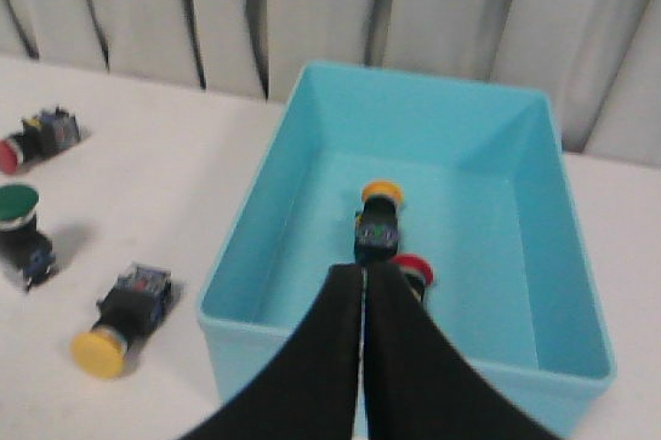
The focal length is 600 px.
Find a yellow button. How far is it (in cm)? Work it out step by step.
Pixel: (96, 349)
Endpoints: (79, 333), (119, 373)
Span in the image = sqrt((119 - 79)^2 + (373 - 333)^2) = 57 px
Actual span ≈ 3.8 cm
Distance from the camera = focal length * actual span / span in the image = 600 * 3.8 / 57 = 40.0 cm
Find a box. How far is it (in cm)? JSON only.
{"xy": [471, 152], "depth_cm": 60.4}
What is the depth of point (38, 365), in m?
0.419
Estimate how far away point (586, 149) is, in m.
0.668
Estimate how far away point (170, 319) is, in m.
0.458
